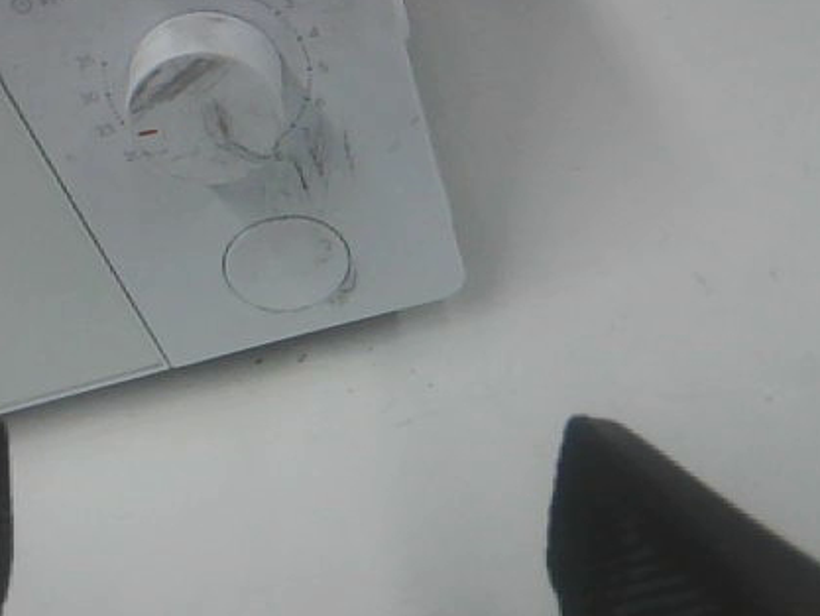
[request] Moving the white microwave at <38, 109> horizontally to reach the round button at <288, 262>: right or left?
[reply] Right.
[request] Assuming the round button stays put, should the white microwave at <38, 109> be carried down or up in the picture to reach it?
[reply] Down.
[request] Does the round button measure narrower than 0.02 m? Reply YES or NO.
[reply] NO.
